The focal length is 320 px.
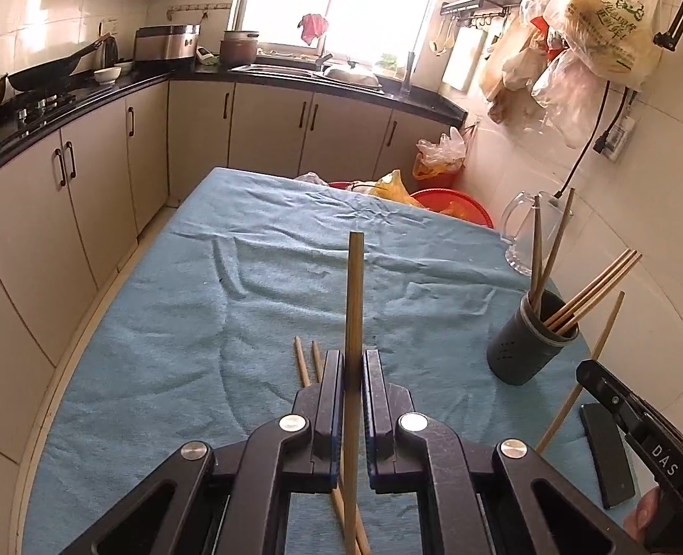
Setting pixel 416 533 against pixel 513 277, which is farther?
pixel 513 277

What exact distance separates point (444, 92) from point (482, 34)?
49.9cm

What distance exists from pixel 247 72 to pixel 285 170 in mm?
537

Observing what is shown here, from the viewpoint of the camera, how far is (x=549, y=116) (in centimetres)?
58.1

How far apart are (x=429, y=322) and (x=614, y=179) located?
572mm

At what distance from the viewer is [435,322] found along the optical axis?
39.8 centimetres

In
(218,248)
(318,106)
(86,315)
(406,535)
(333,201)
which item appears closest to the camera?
(406,535)

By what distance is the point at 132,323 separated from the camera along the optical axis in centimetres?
28.6

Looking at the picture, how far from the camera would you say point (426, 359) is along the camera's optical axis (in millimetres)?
351

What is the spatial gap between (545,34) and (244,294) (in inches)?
38.30

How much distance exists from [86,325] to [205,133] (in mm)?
1037

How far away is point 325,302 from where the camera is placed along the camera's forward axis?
0.38 meters

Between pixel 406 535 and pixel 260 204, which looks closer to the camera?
pixel 406 535

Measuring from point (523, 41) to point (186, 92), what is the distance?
1427mm

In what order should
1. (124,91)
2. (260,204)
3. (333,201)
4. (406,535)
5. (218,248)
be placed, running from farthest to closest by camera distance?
(124,91)
(333,201)
(260,204)
(218,248)
(406,535)

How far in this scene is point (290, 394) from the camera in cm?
28.2

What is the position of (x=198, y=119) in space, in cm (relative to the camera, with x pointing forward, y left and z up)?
(131.5, 70.1, 76.4)

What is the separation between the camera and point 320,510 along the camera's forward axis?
0.20 m

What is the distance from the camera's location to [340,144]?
4.672ft

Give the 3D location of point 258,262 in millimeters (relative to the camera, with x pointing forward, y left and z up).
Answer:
(404, 107, 19)

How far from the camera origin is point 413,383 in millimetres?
321

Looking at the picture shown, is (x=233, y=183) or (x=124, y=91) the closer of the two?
(x=233, y=183)

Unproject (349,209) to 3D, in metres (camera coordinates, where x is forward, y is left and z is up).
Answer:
(0.558, -0.013, 0.119)
